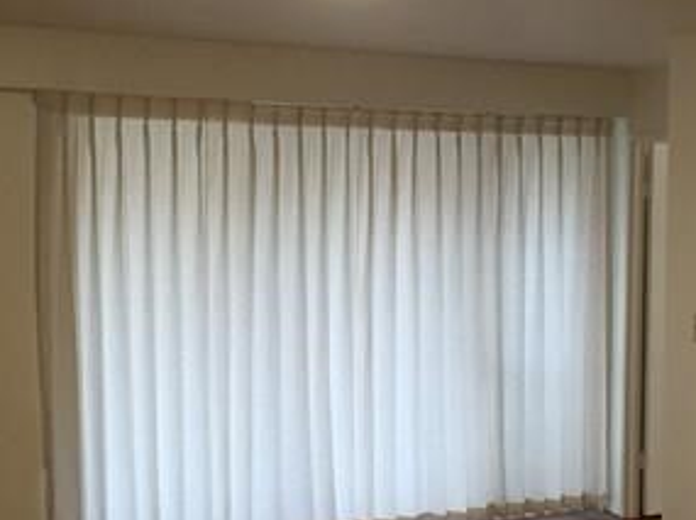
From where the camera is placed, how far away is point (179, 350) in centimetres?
574

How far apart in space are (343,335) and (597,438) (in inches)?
64.4

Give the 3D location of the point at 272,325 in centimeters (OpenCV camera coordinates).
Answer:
(-36, 32, 595)

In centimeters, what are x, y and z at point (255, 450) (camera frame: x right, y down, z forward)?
(-44, 92, 597)

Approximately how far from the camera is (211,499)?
230 inches

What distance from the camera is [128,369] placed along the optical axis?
18.6 feet

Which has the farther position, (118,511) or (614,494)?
(614,494)

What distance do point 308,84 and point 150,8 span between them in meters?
1.27

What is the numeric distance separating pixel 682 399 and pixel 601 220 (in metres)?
1.80

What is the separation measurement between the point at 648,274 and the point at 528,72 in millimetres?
1300

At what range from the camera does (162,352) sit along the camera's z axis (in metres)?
5.76

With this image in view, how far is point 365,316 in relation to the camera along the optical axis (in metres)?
6.18

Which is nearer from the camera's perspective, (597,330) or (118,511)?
(118,511)

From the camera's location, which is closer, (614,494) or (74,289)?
(74,289)

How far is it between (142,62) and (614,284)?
283 cm

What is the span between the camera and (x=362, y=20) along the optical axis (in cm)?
500

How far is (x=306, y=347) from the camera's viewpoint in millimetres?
6033

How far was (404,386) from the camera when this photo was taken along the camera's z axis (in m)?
6.31

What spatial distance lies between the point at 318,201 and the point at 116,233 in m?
1.01

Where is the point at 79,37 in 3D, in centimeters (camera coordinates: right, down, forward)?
(-114, -94, 542)

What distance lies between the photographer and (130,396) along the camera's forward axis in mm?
5672
